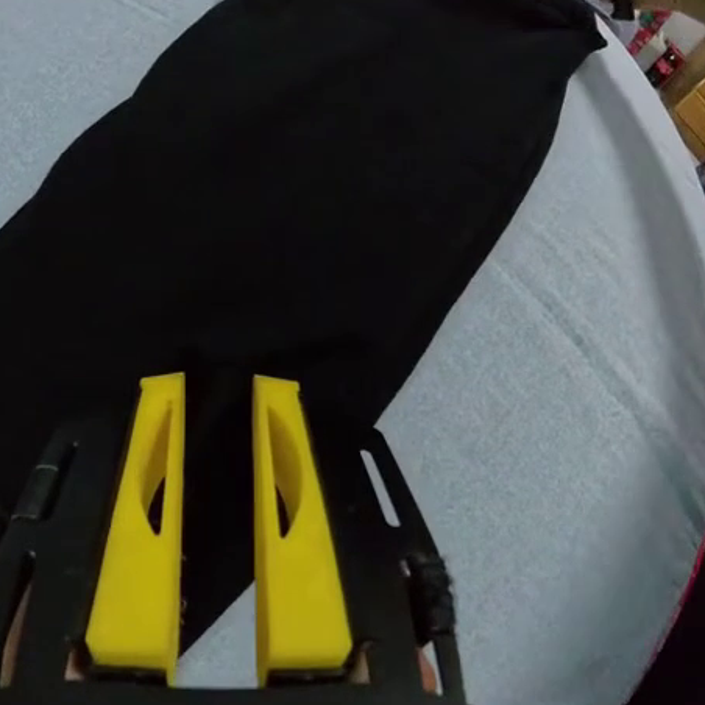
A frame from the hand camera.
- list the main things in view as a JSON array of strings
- ["black cloth item", "pale blue-grey covered surface", "black gripper with yellow jaws"]
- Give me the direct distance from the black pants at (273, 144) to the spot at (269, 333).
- about 101 millimetres
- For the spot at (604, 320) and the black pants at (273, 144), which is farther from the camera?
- the spot at (604, 320)
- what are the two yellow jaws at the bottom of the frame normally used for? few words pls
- gripping and picking things up
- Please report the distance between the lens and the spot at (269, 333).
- about 196 millimetres
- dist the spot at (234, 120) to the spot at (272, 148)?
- about 26 millimetres
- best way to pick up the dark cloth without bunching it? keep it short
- pinch an edge, lift slowly
